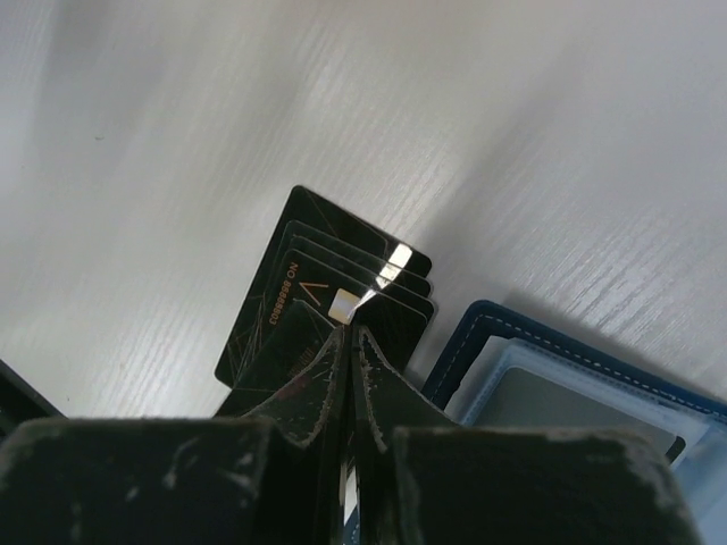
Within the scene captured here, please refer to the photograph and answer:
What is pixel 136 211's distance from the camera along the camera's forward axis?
0.561ft

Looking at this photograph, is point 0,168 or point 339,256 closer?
point 339,256

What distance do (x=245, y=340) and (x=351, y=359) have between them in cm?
7.0

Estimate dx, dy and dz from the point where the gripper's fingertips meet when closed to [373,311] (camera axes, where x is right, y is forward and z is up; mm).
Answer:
(7, 1, 8)

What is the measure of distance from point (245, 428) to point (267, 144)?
0.131 meters

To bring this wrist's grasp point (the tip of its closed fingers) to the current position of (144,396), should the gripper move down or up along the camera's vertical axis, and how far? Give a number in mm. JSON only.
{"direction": "down", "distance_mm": 32}

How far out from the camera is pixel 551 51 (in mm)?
121

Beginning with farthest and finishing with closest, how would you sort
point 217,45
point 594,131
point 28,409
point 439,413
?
1. point 28,409
2. point 217,45
3. point 594,131
4. point 439,413

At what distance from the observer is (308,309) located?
15.5cm

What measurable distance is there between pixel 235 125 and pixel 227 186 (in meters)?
0.021

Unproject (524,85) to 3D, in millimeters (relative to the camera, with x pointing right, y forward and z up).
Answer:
(45, 125, 54)

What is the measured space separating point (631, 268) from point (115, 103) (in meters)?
0.184

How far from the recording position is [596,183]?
0.125 metres

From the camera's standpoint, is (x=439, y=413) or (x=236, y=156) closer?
(x=439, y=413)

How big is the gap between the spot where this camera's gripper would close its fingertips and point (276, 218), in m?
0.048

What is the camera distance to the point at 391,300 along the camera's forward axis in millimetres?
147

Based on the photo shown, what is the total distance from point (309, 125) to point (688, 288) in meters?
0.123

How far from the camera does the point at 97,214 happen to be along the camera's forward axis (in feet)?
0.580

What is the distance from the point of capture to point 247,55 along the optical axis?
0.146m

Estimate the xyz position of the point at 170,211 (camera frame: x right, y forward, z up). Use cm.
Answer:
(-7.2, 16.7, 2.4)

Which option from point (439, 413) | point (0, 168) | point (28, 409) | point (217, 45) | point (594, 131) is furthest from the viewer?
point (28, 409)

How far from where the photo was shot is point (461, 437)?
3.3 centimetres

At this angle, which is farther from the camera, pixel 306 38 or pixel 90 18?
pixel 90 18

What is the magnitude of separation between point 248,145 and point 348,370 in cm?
9.0

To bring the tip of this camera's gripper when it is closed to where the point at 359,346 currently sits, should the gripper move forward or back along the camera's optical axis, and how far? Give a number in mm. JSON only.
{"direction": "back", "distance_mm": 28}

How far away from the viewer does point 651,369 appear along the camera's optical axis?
13.1 cm

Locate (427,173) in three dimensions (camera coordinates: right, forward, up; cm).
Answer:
(2.0, 13.7, 3.2)
